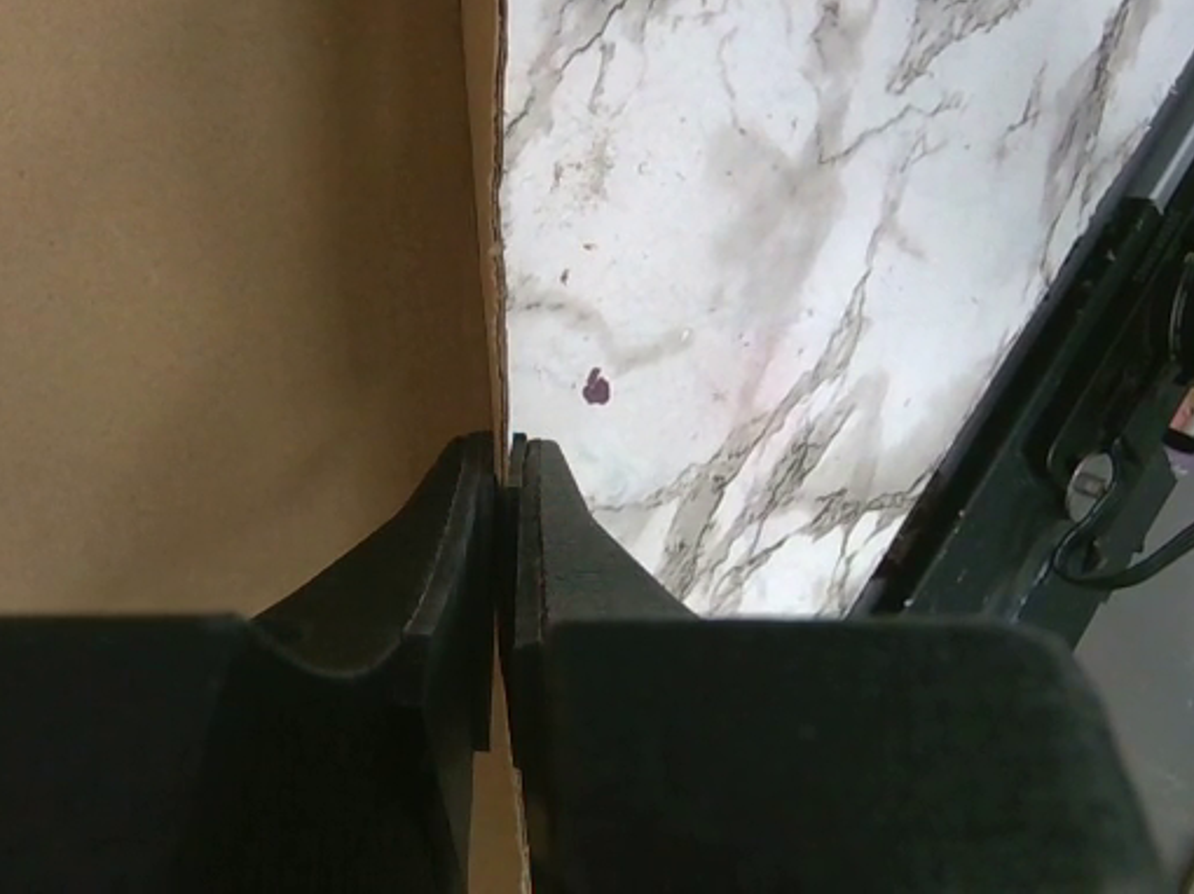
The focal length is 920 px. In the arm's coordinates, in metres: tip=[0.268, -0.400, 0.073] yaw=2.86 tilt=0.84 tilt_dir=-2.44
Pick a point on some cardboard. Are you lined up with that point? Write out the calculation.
Cardboard: pixel (136, 279)
Going straight down, the gripper lands at: (420, 410)
Offset right in the image ≈ -0.048 m
Offset up in the image ≈ 0.029 m
Image right, in the arm's axes = (cos(yaw), sin(yaw)) = (cos(2.86), sin(2.86)) = (-0.961, 0.278)
Image up, in the arm's axes = (-sin(yaw), cos(yaw)) = (-0.278, -0.961)
Move = offset right × image right + offset up × image up = -0.048 × (-0.961, 0.278) + 0.029 × (-0.278, -0.961) = (0.038, -0.041) m
New position = tip + move = (0.268, -0.400) + (0.038, -0.041) = (0.306, -0.441) m
Length of the move = √(0.038² + (-0.041)²) = 0.056 m
Lined up (within 0.02 m)? 0.056 ≥ 0.02, so no
